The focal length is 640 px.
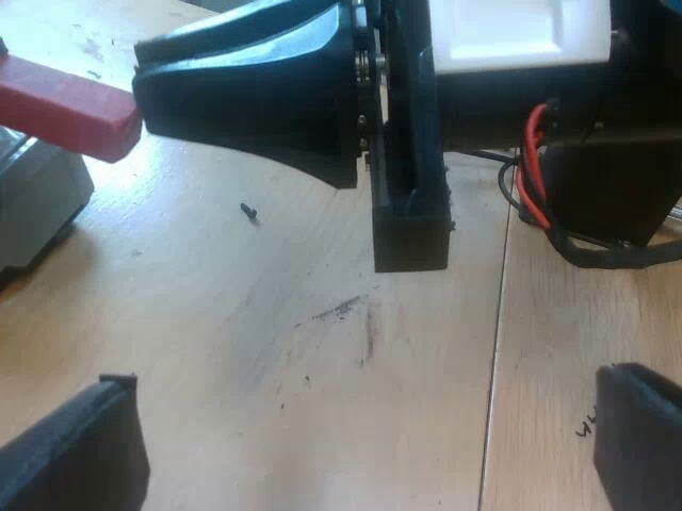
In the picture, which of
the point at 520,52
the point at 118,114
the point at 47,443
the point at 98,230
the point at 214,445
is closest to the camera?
the point at 47,443

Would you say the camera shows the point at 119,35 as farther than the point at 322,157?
Yes

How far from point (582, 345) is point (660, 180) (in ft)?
0.385

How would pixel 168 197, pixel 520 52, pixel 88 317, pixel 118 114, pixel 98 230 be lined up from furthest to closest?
1. pixel 168 197
2. pixel 98 230
3. pixel 88 317
4. pixel 118 114
5. pixel 520 52

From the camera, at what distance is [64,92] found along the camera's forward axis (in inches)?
7.99

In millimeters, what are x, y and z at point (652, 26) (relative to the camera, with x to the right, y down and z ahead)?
(79, -64, 170)

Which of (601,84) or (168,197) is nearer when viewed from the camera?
(601,84)

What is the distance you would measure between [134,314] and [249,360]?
0.065 meters

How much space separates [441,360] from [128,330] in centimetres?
16.7

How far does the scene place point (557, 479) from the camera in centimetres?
32.0

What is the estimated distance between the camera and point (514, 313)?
40.0 cm

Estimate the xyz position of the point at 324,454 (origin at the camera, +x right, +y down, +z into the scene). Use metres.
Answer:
(-0.012, 0.085, 0.303)

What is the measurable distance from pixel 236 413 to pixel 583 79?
0.213 m

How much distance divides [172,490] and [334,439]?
77 mm

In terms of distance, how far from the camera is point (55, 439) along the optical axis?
0.090 metres

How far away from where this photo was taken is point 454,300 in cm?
39.7

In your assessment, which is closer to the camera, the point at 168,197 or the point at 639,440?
the point at 639,440

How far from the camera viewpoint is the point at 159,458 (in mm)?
284

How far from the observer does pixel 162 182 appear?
0.418 m

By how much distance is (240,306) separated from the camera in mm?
357

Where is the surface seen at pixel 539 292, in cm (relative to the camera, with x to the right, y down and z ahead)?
(12.3, 1.3, 41.9)

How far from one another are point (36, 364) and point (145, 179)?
153 mm

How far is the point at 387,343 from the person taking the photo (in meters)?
0.360
